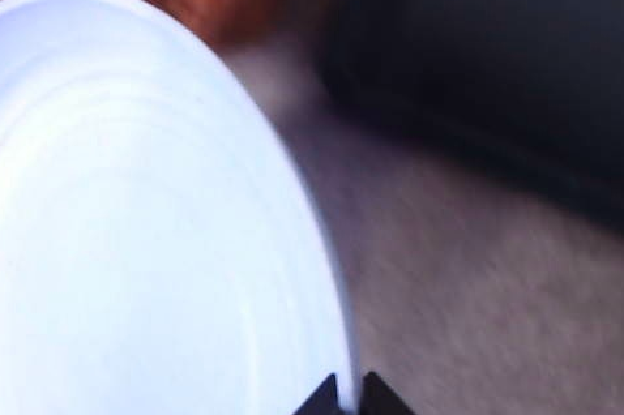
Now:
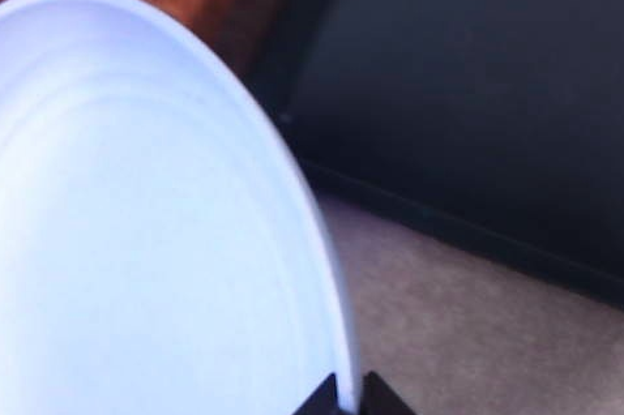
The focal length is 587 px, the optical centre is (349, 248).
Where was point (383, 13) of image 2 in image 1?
out of view
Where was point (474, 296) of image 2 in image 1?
out of view
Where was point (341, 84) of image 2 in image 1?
[467, 7]
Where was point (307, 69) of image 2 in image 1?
out of view
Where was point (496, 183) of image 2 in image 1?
out of view
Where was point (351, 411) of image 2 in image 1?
on the gripper
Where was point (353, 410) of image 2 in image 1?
on the gripper
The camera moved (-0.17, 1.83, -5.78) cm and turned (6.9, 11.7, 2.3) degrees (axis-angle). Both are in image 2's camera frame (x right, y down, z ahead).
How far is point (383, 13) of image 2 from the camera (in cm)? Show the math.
In image 1: out of view, so can't triangulate
Depth ≈ 31.7 cm
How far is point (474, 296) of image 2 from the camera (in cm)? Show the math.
In image 1: out of view, so can't triangulate
Depth ≈ 26.6 cm
